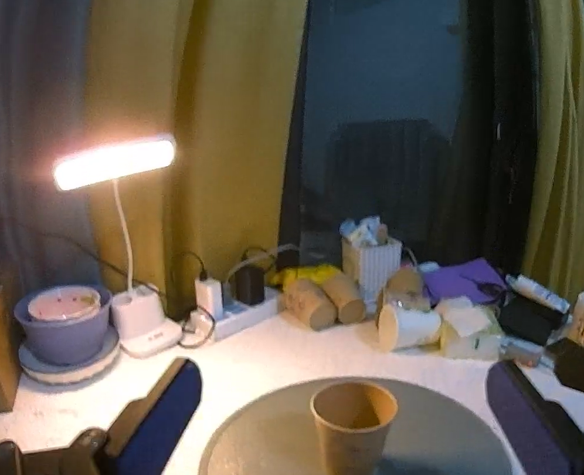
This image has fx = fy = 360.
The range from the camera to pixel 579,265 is 104 centimeters.
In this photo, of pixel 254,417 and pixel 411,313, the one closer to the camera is pixel 254,417.
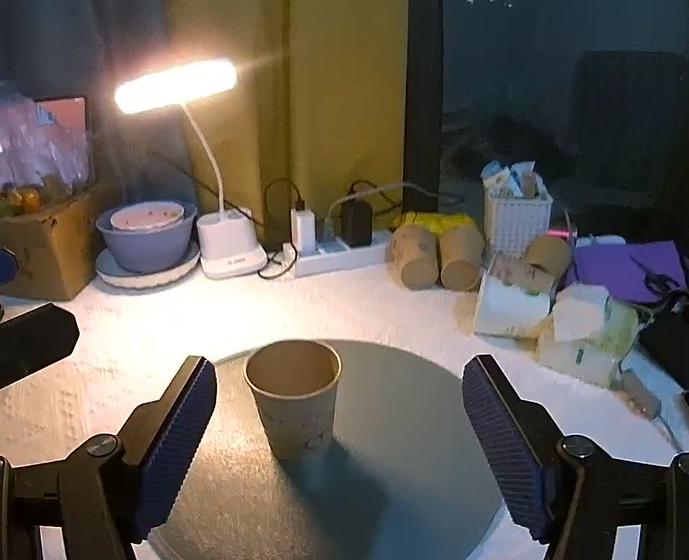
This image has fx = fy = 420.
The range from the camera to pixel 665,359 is 37 centimeters.
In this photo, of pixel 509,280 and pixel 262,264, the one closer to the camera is pixel 509,280.
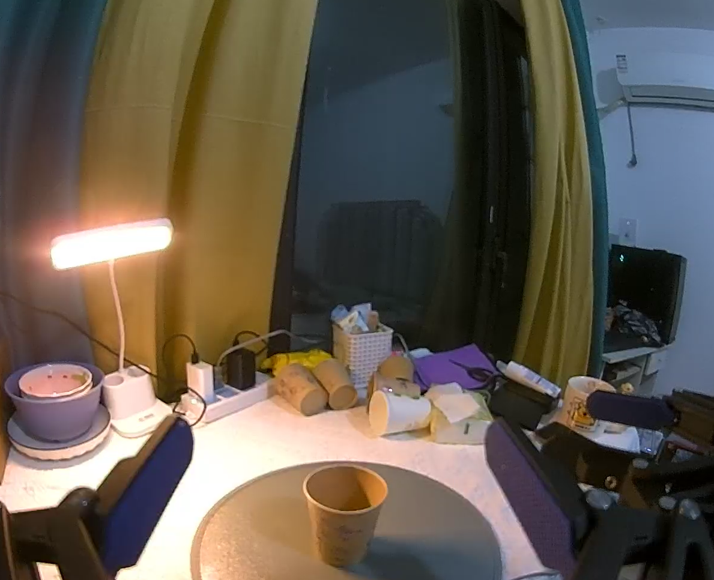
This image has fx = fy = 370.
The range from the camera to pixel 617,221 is 193 centimeters.
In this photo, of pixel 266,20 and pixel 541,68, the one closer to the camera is pixel 266,20.
